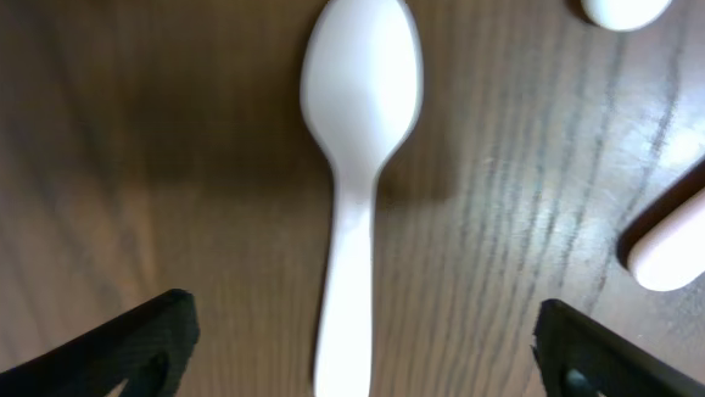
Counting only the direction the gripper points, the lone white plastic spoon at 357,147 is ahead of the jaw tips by 5 centimeters.
